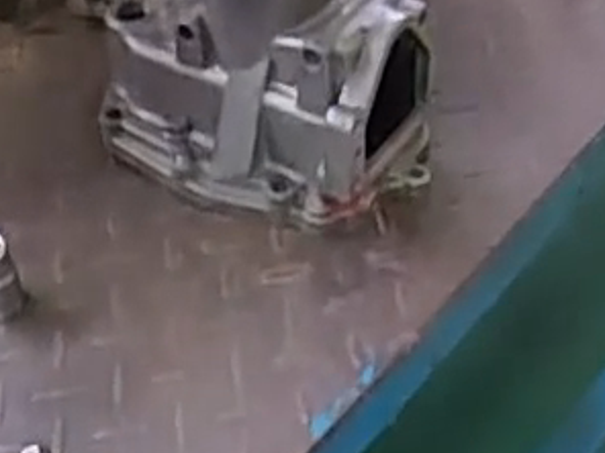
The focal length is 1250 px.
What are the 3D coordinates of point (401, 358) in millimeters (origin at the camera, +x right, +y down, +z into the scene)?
(46, 61, 576)

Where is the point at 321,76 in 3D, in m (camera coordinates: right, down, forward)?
(0.009, -0.069, 0.588)

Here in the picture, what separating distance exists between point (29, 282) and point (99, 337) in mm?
59

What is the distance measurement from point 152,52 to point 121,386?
185mm

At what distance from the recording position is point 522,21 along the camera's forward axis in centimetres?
76.9

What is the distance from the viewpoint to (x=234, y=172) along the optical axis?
0.65 metres

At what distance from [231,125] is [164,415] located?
0.532 feet

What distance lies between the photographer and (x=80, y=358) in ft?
1.92

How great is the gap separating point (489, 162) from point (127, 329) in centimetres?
21.9

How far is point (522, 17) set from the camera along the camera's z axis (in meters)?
0.77

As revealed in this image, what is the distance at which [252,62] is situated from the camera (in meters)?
0.62

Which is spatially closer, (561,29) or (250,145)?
(250,145)

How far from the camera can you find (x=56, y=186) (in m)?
0.68

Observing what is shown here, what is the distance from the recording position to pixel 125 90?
681mm

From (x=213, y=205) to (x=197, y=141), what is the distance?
0.03m

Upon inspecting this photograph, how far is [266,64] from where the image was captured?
61.3 centimetres

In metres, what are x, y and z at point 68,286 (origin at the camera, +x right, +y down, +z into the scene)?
(-0.117, 0.030, 0.622)

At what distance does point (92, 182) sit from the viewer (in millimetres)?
675

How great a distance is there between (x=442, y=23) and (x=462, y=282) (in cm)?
22.1

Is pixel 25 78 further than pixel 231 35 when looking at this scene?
Yes
